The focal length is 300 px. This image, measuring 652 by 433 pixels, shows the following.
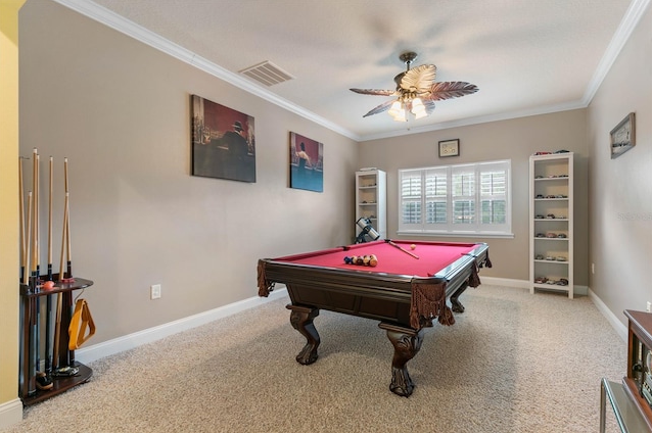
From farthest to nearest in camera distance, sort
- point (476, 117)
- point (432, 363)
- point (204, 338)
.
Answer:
point (476, 117)
point (204, 338)
point (432, 363)

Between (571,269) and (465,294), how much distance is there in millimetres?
1340

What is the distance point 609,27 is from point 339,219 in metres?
3.80

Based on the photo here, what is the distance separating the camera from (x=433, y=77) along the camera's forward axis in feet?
7.79

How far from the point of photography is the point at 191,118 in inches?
112

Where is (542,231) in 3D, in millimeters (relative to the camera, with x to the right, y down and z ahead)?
(3015, 206, 4172)

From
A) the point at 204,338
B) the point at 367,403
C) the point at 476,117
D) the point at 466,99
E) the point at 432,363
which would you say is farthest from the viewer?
the point at 476,117

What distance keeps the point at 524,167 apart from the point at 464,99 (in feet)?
4.61

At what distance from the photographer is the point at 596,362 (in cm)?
213

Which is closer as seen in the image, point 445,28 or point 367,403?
point 367,403

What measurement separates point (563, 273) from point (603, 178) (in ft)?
4.87

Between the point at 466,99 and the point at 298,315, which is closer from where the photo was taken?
the point at 298,315

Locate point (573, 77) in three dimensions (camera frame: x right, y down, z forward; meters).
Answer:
(2.70, -1.52, 3.26)

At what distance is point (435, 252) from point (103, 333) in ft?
9.25

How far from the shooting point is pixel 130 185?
2.41 metres

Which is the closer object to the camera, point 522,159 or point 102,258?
point 102,258

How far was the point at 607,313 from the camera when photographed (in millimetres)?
3004

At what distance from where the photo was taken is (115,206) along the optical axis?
232 cm

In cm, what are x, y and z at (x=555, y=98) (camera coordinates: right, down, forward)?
(297, -153, 387)

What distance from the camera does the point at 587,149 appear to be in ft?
12.9

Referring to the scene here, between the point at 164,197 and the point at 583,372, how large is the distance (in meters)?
3.43

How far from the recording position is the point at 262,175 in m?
3.65

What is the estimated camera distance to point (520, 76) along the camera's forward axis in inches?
128
